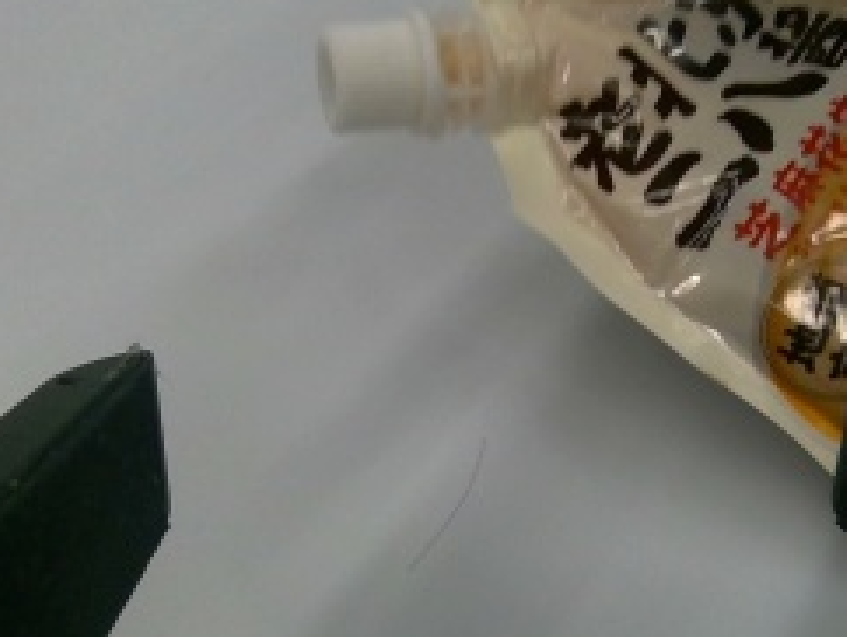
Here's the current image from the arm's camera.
width check, the white cap @ (383, 85) vs 8.6 millimeters: is it wider
Answer yes or no.
Yes

distance camera the white cap @ (383, 85)
123 millimeters

Looking at this photo, what's the depth of the small packet @ (796, 176)?
131 millimeters

